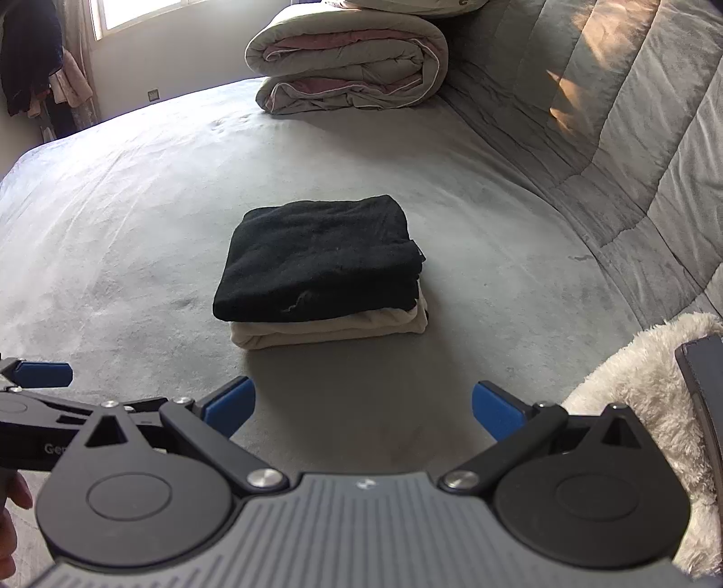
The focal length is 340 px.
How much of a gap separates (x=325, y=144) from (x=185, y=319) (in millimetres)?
442

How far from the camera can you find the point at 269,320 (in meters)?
0.289

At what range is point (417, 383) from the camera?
300 millimetres

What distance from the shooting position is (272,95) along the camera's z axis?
2.387 feet

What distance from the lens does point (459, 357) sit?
31.5 cm

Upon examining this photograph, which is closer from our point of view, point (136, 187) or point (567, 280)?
point (567, 280)

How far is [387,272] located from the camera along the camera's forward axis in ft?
0.915

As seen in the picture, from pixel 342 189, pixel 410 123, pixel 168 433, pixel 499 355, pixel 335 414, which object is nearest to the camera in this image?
pixel 168 433

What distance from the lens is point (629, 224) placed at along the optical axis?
35.3 centimetres

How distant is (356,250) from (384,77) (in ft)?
2.203

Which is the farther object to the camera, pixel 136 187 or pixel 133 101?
pixel 133 101

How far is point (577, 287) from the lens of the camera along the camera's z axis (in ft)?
1.152

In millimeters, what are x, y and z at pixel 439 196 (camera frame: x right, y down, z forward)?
(116, -157, 483)

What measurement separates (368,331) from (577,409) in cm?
20.9

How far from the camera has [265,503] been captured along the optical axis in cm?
4.9

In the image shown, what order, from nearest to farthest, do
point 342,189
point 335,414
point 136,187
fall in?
point 335,414 < point 342,189 < point 136,187

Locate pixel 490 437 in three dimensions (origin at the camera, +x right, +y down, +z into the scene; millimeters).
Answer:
(111, 119, 262)

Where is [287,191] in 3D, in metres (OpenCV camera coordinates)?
(-0.119, -0.172, 0.501)

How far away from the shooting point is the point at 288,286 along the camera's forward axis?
279 mm

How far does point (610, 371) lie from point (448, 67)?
2.630ft

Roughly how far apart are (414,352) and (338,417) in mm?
97

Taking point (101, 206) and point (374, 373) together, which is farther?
point (101, 206)

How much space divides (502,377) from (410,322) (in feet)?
0.347
